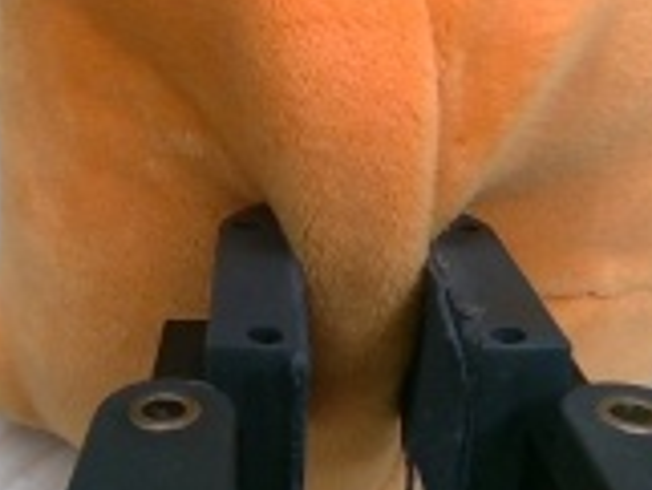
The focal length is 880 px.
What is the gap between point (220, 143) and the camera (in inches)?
3.38

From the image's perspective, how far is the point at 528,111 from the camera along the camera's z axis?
83mm

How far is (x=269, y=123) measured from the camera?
0.078 m

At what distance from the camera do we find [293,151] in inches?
3.10

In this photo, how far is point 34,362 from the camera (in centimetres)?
11.3

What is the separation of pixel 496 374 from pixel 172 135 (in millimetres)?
38

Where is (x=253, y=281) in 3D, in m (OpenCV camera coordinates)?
(-0.007, 0.003, 0.079)

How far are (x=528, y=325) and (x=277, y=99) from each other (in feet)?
0.096

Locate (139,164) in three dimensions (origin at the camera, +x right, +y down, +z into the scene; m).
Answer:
(-0.019, -0.008, 0.088)

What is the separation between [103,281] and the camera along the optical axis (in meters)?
0.095

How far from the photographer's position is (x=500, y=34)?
8.1 cm

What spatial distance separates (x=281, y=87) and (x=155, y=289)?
0.099 ft

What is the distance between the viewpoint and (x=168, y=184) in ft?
0.290

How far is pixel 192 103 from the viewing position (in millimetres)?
84

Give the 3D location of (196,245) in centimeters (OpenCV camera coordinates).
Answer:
(-1.4, 0.0, 9.2)

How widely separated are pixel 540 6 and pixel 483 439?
4.2 cm

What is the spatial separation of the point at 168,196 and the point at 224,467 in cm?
3.5
